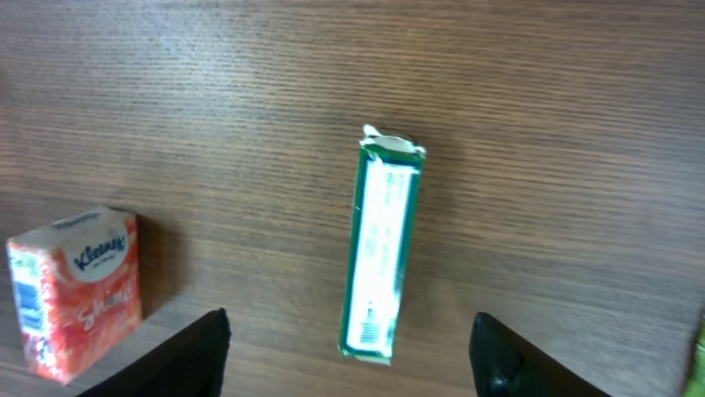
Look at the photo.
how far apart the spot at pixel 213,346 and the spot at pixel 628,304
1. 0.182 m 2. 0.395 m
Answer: 1.
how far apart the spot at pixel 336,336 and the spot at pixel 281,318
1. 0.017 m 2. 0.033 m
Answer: 2.
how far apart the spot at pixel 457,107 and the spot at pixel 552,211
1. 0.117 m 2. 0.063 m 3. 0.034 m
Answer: 2.
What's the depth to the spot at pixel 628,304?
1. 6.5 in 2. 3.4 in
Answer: 1.
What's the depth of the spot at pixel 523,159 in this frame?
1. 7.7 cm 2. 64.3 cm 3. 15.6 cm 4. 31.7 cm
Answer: 3.
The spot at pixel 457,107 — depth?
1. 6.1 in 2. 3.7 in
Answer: 1.
